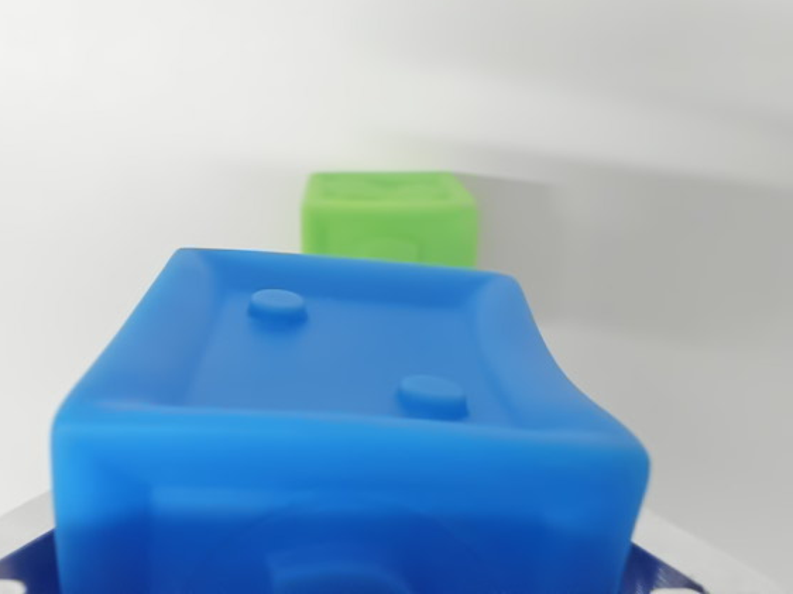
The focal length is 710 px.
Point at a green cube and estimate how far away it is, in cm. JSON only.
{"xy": [387, 216], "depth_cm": 21.5}
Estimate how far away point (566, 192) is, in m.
0.263
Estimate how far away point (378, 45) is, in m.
0.249
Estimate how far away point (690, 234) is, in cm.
26.7
